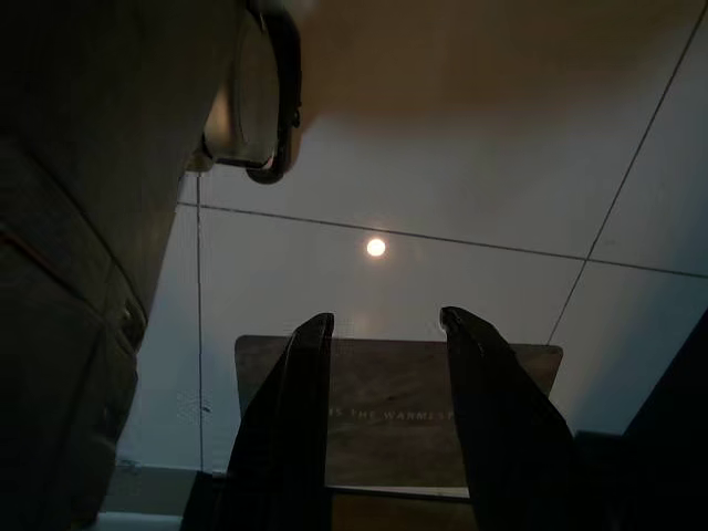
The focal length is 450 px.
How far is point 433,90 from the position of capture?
558mm

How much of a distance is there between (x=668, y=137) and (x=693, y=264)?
0.224 meters

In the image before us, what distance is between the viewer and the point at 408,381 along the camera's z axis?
0.796 meters

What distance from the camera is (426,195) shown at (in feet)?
2.062

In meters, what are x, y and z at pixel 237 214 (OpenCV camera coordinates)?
(-0.169, -0.063, 0.643)

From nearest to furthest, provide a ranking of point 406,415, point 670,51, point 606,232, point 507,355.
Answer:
point 507,355
point 670,51
point 606,232
point 406,415

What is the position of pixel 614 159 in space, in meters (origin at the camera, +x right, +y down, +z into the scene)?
(0.355, -0.133, 0.605)

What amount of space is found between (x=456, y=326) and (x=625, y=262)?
70.4 centimetres

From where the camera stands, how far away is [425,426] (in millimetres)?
850

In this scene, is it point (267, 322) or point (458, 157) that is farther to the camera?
point (267, 322)

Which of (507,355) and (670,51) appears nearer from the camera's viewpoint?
(507,355)

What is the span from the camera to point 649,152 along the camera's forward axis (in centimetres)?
60.0

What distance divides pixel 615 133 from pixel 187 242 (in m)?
0.618

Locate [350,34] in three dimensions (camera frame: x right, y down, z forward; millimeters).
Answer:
(-5, -263, 525)

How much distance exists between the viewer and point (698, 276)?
697 mm

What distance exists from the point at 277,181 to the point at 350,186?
0.101 meters

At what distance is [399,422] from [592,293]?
1.353 ft

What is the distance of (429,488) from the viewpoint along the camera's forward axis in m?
0.934

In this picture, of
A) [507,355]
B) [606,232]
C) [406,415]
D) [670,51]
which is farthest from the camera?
[406,415]

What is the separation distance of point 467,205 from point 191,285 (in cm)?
44.0

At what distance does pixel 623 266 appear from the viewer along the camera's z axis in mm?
687

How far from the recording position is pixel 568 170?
613 mm
